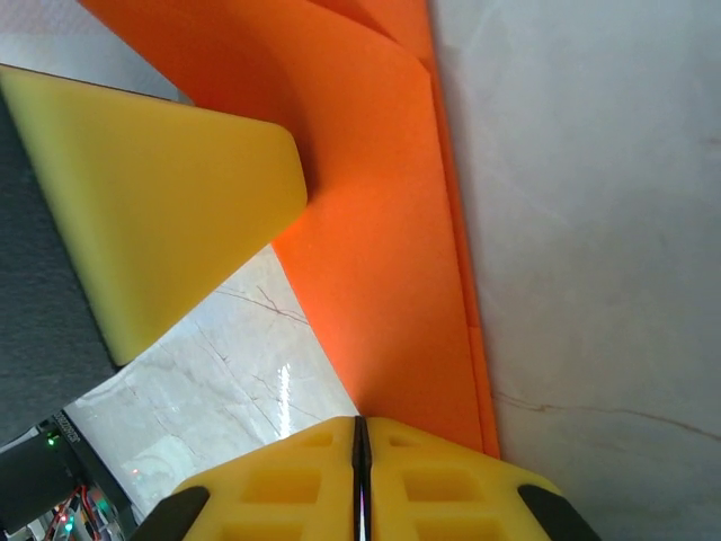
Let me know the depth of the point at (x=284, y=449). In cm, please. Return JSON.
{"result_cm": 7.5}
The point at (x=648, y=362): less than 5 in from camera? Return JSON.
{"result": true}
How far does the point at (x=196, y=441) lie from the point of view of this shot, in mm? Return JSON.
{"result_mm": 176}
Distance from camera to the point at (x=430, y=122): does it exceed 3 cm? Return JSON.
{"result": true}
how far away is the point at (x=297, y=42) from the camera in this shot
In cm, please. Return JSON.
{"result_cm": 6.8}
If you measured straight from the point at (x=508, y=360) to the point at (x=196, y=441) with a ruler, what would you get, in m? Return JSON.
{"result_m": 0.150}
